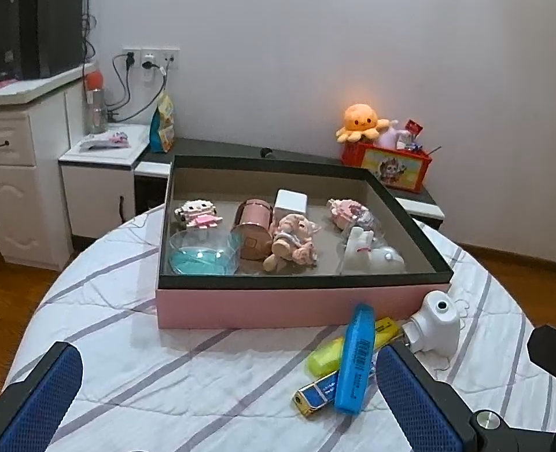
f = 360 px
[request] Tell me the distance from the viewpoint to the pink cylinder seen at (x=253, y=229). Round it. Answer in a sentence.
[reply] In this image, the depth of the pink cylinder seen at (x=253, y=229) is roughly 0.35m.
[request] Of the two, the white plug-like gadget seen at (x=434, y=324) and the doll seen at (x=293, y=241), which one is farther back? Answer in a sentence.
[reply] Of the white plug-like gadget seen at (x=434, y=324) and the doll seen at (x=293, y=241), the camera is farther from the doll.
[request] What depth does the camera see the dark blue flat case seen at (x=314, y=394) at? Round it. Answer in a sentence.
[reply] The distance from the camera to the dark blue flat case seen at (x=314, y=394) is 0.24m.
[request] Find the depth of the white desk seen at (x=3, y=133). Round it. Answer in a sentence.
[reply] The distance between the lens and the white desk seen at (x=3, y=133) is 0.88m.
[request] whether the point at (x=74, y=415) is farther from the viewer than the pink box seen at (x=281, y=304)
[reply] No.
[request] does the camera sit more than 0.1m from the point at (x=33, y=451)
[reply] No.
